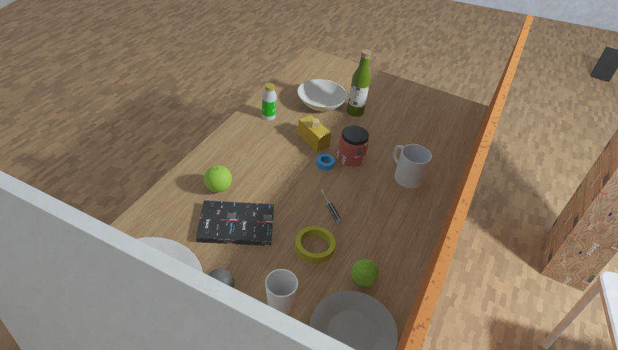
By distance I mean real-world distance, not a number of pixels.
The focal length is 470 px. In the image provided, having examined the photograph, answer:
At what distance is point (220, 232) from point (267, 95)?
0.517 m

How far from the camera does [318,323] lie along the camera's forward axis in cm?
103.7

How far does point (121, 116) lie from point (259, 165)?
153.5cm

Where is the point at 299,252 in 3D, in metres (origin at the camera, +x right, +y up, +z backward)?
(-0.024, -0.192, -1.172)

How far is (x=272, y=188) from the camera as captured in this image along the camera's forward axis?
134.5cm

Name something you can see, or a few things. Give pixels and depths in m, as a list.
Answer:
- bowl [321,95]: 1.699 m
- book [235,223]: 1.217 m

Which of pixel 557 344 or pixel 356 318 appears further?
pixel 557 344

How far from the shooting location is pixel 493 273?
2066 millimetres

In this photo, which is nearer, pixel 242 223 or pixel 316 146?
pixel 242 223

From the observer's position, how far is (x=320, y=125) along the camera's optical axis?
1481 millimetres

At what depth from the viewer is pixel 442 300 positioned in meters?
1.942

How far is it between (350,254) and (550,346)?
114.3 cm

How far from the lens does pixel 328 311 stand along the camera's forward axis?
1.064 m

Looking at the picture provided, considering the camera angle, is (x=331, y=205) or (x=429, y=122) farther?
(x=429, y=122)

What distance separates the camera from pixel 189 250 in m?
1.135

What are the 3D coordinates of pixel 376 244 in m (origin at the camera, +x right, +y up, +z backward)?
(0.175, -0.180, -1.230)

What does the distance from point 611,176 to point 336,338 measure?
1.257 m

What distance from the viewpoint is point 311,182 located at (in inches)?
54.19
